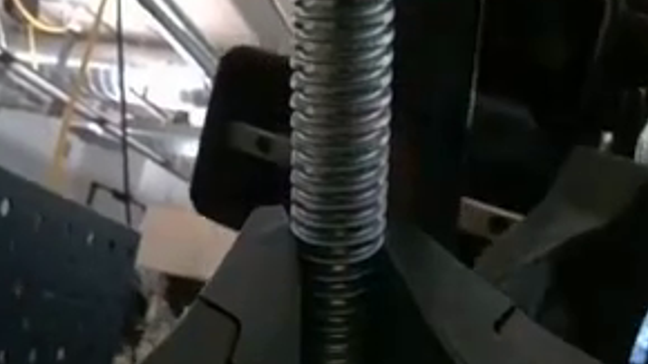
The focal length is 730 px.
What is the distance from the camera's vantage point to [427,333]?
0.073 metres

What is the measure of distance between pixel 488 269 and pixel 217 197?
12.1 centimetres

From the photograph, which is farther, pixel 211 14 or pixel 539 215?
pixel 211 14

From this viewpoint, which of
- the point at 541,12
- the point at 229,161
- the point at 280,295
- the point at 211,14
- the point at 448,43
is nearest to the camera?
the point at 280,295

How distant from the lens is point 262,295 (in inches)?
3.01

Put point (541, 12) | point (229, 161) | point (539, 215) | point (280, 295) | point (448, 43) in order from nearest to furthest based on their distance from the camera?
point (280, 295) → point (448, 43) → point (539, 215) → point (541, 12) → point (229, 161)

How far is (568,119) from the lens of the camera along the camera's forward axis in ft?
0.748

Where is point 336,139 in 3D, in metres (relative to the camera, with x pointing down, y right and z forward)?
(-0.005, 0.001, 0.089)

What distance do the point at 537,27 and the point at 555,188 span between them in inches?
2.25

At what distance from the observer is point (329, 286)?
9.1 centimetres

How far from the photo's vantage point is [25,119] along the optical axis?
12.071 ft

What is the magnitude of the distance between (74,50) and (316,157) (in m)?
3.860

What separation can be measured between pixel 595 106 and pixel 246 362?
0.619 feet

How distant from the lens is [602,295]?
7.55 inches

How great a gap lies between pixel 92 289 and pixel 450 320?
29.9 cm

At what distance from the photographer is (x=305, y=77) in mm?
88

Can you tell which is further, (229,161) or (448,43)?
(229,161)

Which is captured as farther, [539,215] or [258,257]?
[539,215]

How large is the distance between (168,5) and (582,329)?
3.666 metres

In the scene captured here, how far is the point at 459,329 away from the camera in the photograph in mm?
71

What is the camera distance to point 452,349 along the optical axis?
6.7cm

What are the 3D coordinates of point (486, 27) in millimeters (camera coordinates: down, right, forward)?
(-48, 50, 227)

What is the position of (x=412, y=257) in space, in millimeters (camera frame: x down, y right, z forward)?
(9, 10, 88)
